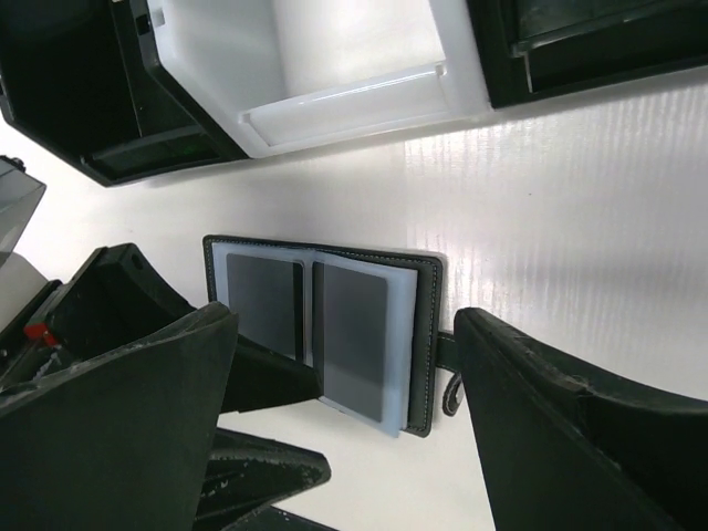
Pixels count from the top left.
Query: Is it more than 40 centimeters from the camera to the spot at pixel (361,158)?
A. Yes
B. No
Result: B
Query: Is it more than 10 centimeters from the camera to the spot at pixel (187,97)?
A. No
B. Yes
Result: B
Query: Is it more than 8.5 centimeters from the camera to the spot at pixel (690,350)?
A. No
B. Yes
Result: B
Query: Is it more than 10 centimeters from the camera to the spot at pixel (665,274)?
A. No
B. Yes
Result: B
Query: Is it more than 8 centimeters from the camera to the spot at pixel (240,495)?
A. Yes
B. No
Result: A
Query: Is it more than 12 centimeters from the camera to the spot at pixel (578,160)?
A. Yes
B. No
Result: A
